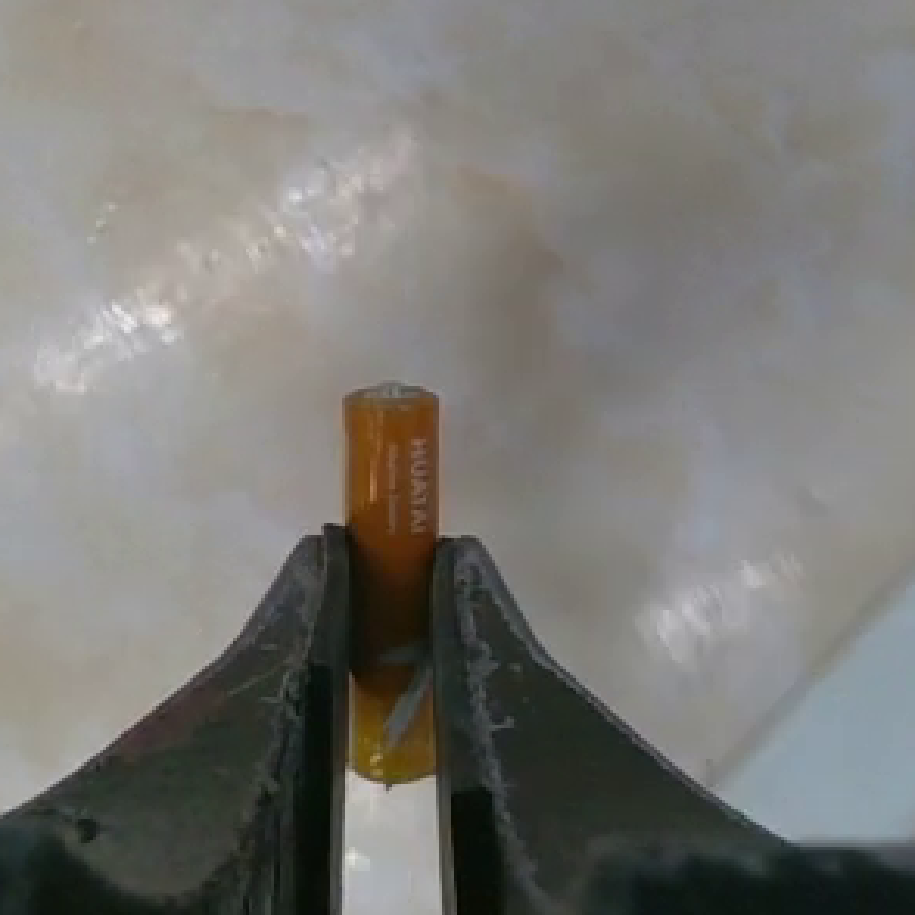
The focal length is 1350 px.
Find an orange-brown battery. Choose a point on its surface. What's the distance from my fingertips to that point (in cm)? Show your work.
Where the fingertips would meet: at (397, 569), depth ≈ 14.9 cm
Orange-brown battery: at (393, 455), depth ≈ 14.2 cm
Forward = object depth - fingertip depth = 14.2 - 14.9 = -0.7 cm
Right of the fingertips ≈ 0.0 cm
Down from the fingertips ≈ -1.3 cm
Total distance = sqrt(forward^2 + right^2 + down^2) = sqrt((-0.7)^2 + 0.0^2 + (-1.3)^2) = 1.5 cm
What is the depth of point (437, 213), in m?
0.181
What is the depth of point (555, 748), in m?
0.089
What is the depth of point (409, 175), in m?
0.180
